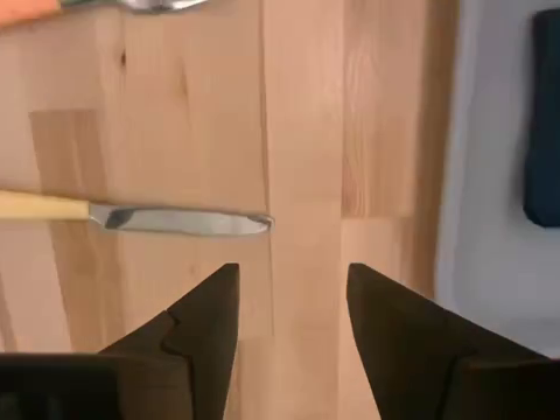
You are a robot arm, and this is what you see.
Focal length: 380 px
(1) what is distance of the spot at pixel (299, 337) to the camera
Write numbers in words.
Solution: Twenty-five centimetres
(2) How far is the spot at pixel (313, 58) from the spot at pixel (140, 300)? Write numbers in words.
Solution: Eighteen centimetres
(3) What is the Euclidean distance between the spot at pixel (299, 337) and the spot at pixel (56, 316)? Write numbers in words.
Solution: Sixteen centimetres
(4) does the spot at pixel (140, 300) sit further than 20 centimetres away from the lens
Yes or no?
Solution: Yes
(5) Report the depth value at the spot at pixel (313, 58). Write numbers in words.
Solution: Twenty-one centimetres
